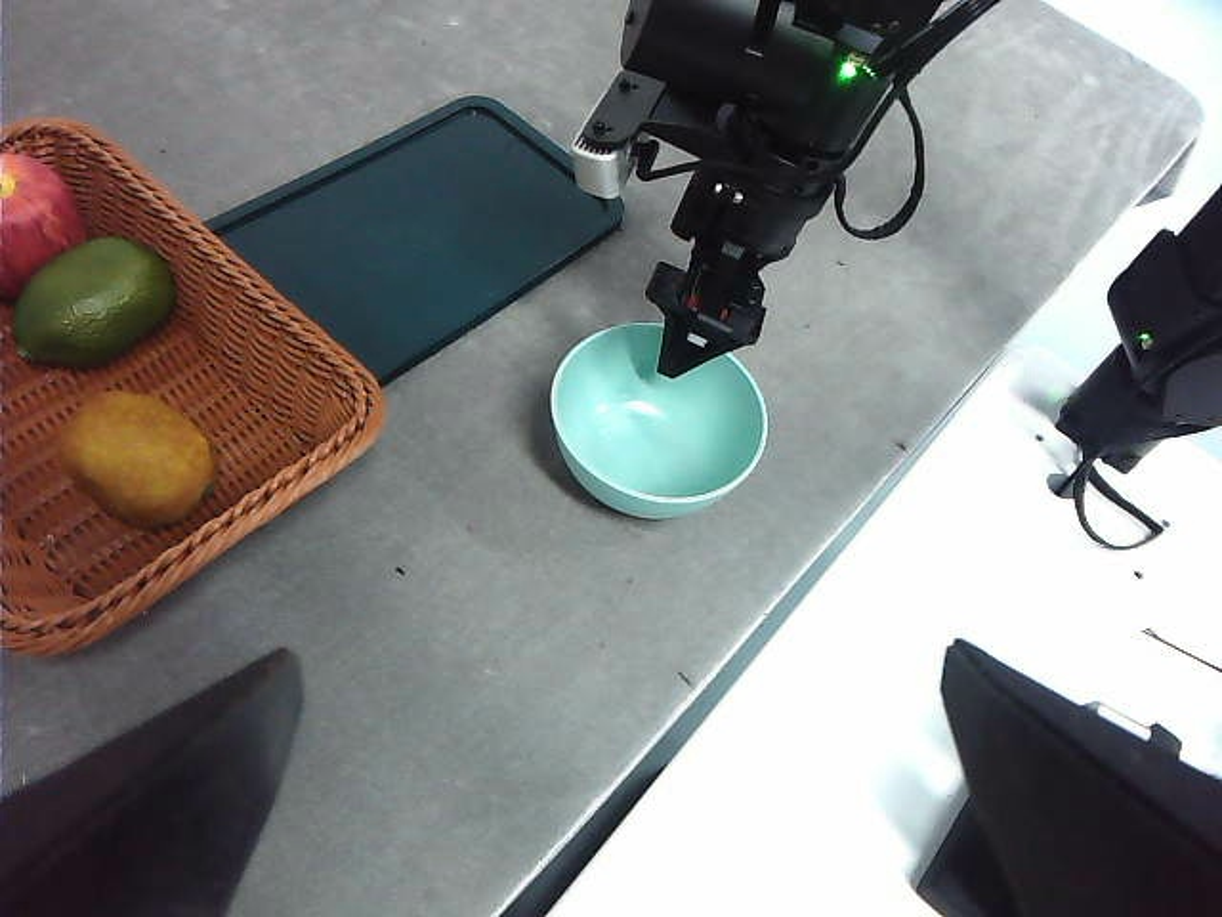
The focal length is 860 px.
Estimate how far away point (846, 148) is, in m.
0.376
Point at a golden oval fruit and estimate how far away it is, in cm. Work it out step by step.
Position in the image: (134, 457)
Edges: (85, 403), (192, 509)
Apparent size = sqrt((192 - 85)^2 + (509 - 403)^2) = 151 px
Actual size ≈ 6.9 cm
Distance from the camera = focal length * actual size / apparent size = 860 * 6.9 / 151 = 39.3 cm
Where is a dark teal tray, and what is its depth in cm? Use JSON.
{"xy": [411, 218], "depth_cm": 58.1}
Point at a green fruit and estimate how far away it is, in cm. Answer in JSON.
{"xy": [94, 298], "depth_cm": 44.1}
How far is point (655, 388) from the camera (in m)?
0.521
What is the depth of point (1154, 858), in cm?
7.9
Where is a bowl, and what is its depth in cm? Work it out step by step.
Position in the image: (659, 430)
Edges: (553, 382), (755, 467)
Apparent size = sqrt((755 - 553)^2 + (467 - 382)^2) = 219 px
Actual size ≈ 12.0 cm
Distance from the camera = focal length * actual size / apparent size = 860 * 12.0 / 219 = 47.1 cm
